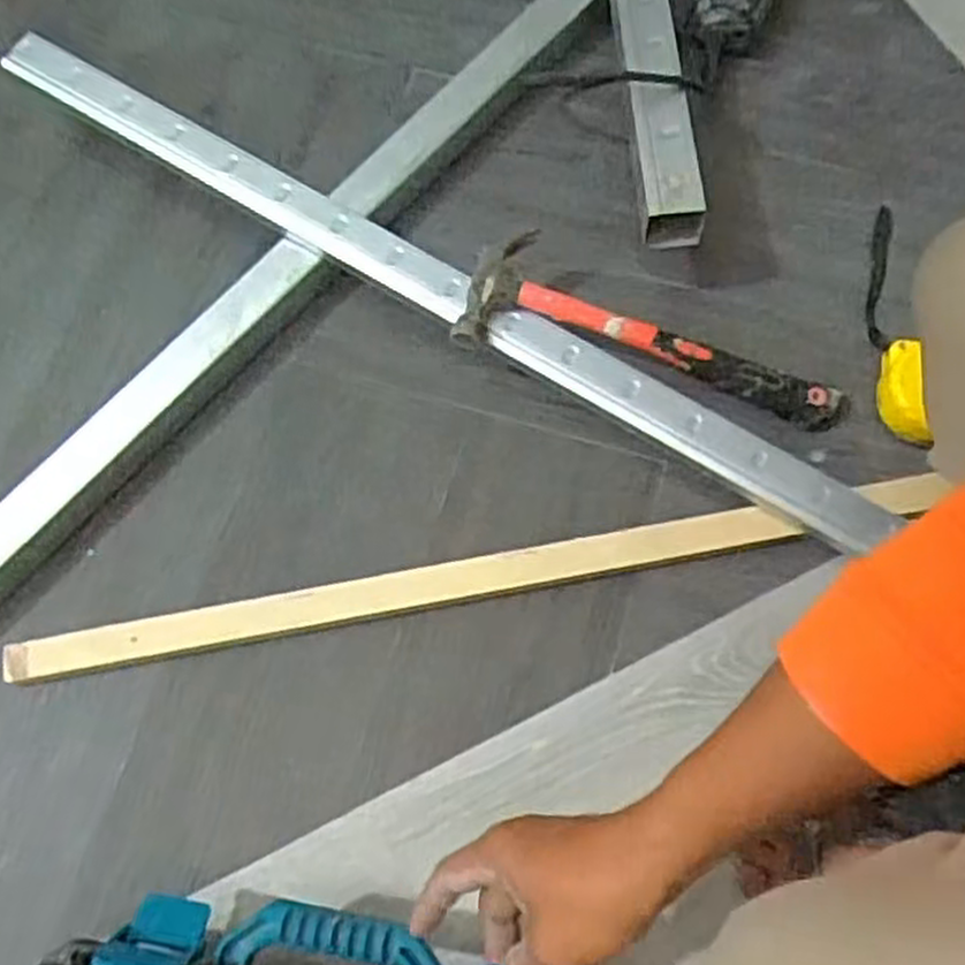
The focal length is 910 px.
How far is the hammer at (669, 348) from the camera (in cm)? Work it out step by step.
Edges: (466, 304), (850, 400)
Actual span across the line of sight: about 29.6 cm
Span in pixels = sqrt((850 - 466)^2 + (400 - 304)^2) = 396 px
Distance = focal length * actual span / span in pixels = 910 * 29.6 / 396 = 68.0 cm
